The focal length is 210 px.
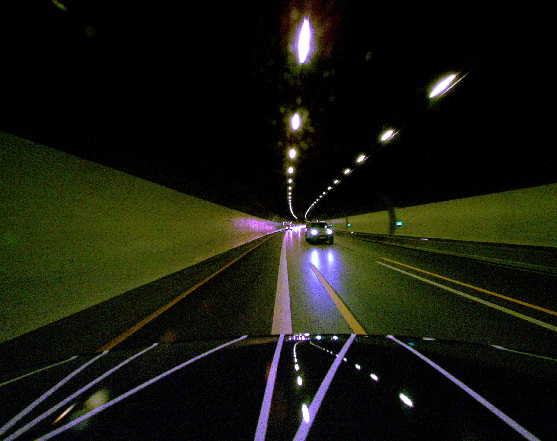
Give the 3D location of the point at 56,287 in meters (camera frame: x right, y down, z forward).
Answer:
(-4.01, 1.22, 3.87)

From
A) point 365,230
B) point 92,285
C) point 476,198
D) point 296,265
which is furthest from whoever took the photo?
point 365,230

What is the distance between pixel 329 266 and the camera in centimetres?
861

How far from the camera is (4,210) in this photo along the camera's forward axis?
10.8 ft

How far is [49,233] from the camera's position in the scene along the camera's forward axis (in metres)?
3.88

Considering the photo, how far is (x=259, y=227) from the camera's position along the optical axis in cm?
3335

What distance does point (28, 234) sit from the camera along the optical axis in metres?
3.58

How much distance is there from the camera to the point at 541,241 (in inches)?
391

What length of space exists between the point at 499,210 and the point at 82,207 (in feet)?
61.3

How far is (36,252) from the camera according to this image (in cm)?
369

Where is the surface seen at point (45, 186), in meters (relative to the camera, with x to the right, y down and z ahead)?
(-4.03, -0.59, 3.77)

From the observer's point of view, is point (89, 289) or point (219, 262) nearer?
point (89, 289)

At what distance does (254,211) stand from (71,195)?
20977 mm

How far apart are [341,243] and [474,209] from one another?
9449 millimetres

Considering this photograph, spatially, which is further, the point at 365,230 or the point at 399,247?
the point at 365,230

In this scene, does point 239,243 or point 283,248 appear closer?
point 283,248

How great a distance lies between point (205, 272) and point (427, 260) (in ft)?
31.1

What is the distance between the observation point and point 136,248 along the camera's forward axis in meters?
6.06

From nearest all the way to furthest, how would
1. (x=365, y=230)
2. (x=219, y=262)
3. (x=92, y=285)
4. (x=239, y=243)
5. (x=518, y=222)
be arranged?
(x=92, y=285)
(x=219, y=262)
(x=518, y=222)
(x=239, y=243)
(x=365, y=230)

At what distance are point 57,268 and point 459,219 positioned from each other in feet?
67.3

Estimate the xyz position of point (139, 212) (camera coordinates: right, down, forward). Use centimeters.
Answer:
(-402, -21, 623)

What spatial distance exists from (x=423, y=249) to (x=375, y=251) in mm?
2583

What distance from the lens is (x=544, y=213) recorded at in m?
9.95
